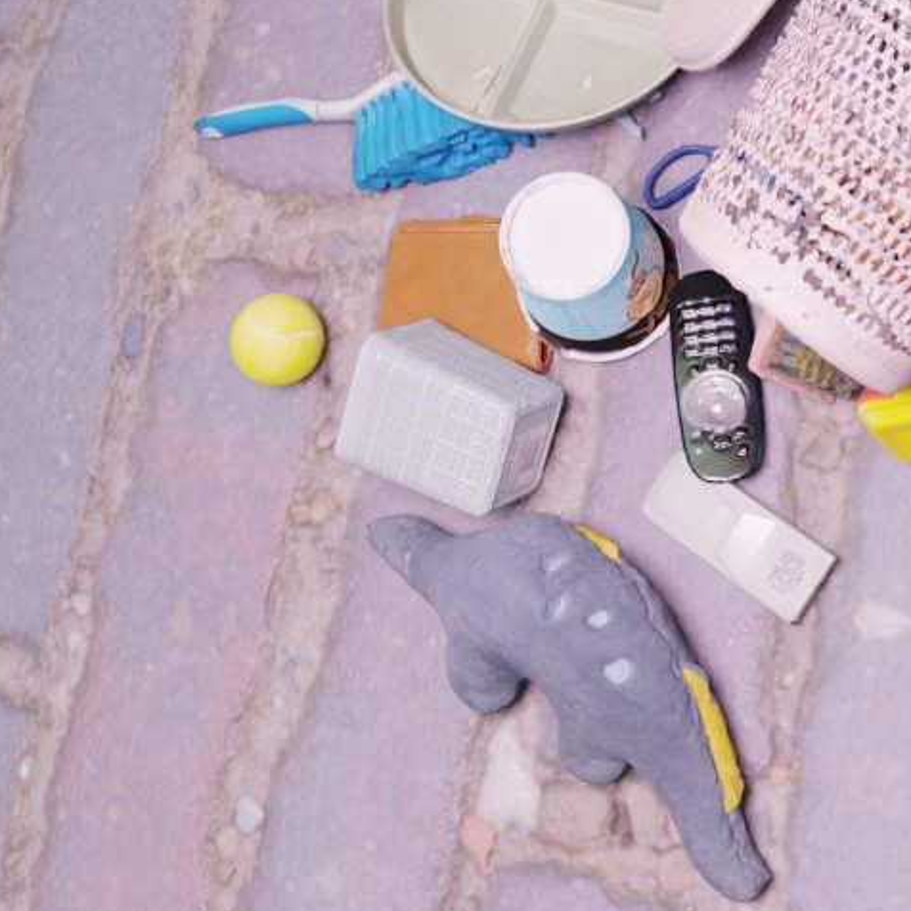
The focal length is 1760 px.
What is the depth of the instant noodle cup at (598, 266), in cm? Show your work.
Opposite edges: (588, 174), (588, 361)
True size ~ 11.6 cm
Size in the image = 361 - 174 = 187 px
Distance = focal length * true size / size in the image = 1760 * 11.6 / 187 = 109.2 cm
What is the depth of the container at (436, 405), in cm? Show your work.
Opposite edges: (352, 376), (547, 457)
True size ~ 13.5 cm
Size in the image = sqrt((547 - 352)**2 + (457 - 376)**2) = 211 px
Distance = focal length * true size / size in the image = 1760 * 13.5 / 211 = 112.6 cm
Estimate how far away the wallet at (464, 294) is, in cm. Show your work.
Opposite edges: (377, 327), (532, 327)
True size ~ 10.5 cm
Size in the image = 532 - 377 = 155 px
Distance = focal length * true size / size in the image = 1760 * 10.5 / 155 = 119.2 cm
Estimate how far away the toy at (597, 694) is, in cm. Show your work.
Opposite edges: (365, 536), (745, 819)
True size ~ 28.8 cm
Size in the image = sqrt((745 - 365)**2 + (819 - 536)**2) = 474 px
Distance = focal length * true size / size in the image = 1760 * 28.8 / 474 = 106.9 cm
